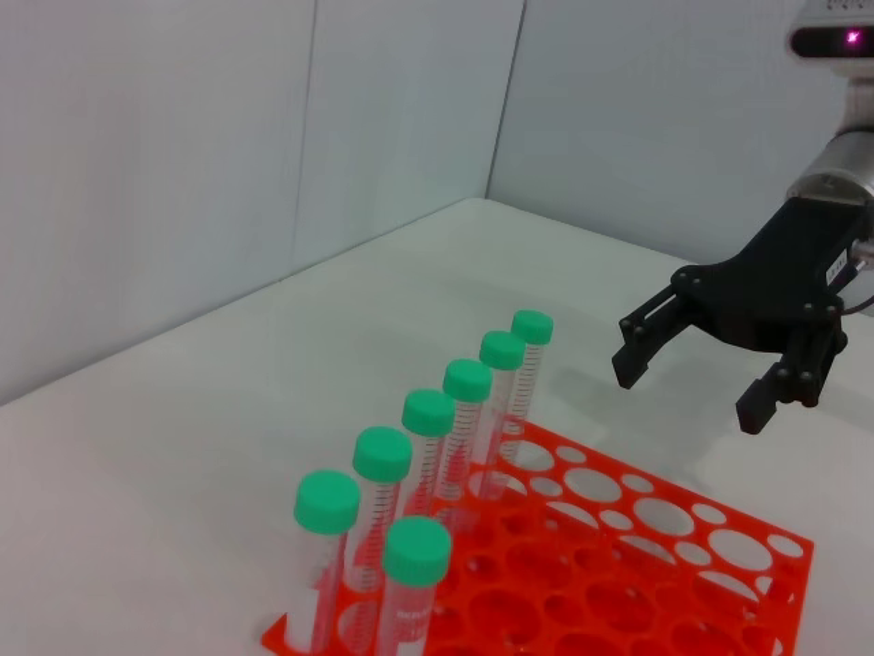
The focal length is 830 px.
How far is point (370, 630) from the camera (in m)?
0.307
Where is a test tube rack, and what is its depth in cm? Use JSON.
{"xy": [596, 559], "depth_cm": 36.6}
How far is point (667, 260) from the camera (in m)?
0.902
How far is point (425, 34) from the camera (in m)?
0.742
